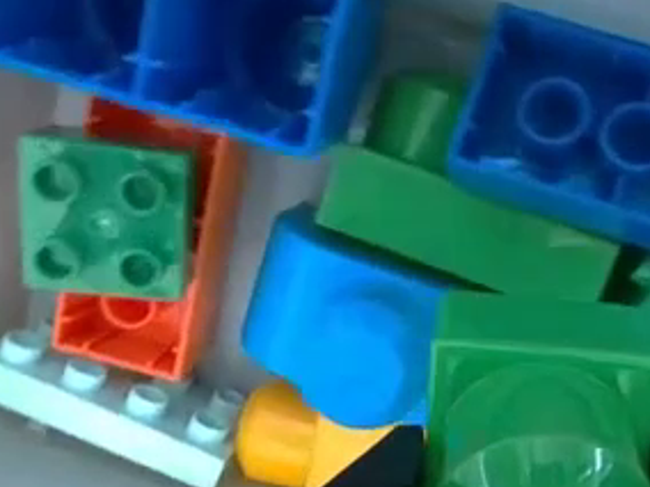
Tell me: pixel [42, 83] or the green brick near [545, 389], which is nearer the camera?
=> the green brick near [545, 389]
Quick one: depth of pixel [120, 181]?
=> 6.3 inches
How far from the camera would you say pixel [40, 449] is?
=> 7.3 inches
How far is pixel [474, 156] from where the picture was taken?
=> 5.3 inches
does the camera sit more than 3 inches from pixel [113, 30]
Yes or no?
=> yes
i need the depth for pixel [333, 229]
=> 6.3 inches
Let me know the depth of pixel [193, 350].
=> 7.2 inches
